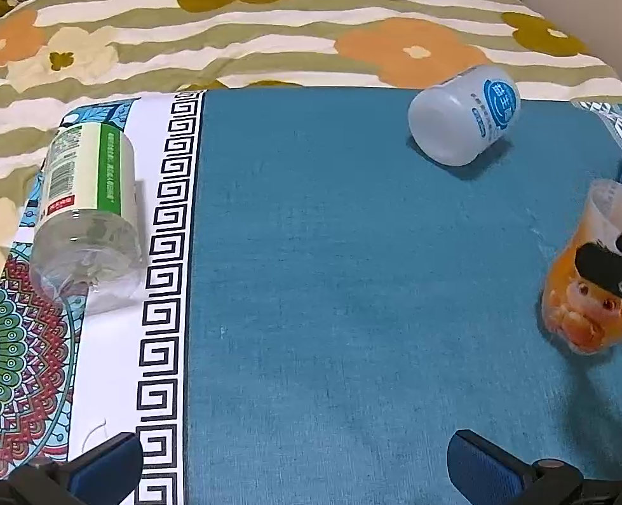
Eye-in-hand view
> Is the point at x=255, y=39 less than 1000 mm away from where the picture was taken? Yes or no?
yes
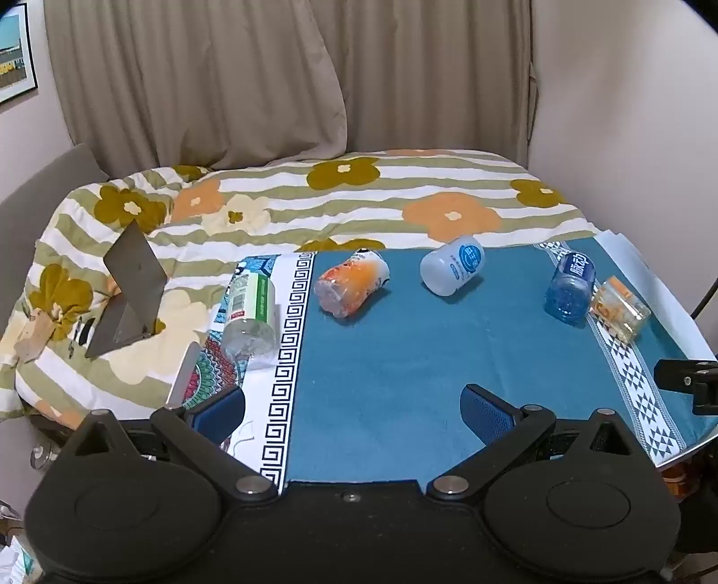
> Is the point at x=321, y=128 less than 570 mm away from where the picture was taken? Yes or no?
no
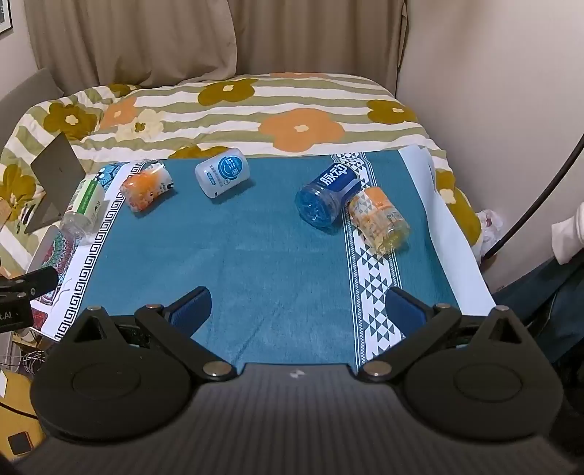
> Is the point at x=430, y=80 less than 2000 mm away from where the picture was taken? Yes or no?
yes
